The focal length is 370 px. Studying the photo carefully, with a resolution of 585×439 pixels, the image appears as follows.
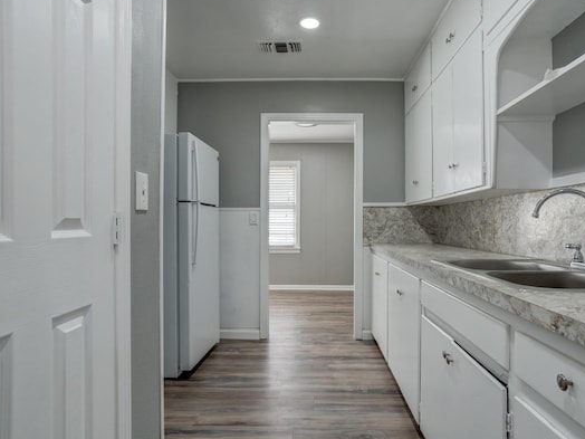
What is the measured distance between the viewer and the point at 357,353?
302 centimetres

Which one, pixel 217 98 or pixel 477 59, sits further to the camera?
pixel 217 98

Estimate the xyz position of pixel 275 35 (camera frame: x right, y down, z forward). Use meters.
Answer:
(-0.12, -1.33, 2.69)

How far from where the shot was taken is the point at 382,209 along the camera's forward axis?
11.2ft

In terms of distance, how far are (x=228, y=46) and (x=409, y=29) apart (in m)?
1.34

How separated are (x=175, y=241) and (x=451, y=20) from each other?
88.8 inches

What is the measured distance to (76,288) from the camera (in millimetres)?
939

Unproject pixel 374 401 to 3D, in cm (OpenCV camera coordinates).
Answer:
(49, 109, 220)

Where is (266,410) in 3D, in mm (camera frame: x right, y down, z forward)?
(-147, 1097, 2145)

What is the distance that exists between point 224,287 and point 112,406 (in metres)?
2.40

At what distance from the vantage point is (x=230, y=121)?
3526 millimetres

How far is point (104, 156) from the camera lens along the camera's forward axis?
1048 millimetres

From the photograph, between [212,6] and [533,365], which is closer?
[533,365]

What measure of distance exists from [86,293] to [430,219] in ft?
9.90

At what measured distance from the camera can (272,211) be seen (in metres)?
6.02

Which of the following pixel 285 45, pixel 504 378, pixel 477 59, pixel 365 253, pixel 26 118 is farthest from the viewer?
pixel 365 253

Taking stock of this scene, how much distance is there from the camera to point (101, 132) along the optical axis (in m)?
1.03

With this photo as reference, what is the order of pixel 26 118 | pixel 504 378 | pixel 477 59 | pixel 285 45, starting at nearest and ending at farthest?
pixel 26 118 < pixel 504 378 < pixel 477 59 < pixel 285 45

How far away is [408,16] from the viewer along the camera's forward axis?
2.40 metres

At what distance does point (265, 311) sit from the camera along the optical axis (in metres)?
3.44

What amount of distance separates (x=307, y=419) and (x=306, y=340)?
1352 mm

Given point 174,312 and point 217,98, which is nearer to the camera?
point 174,312

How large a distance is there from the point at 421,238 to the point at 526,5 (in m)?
2.26
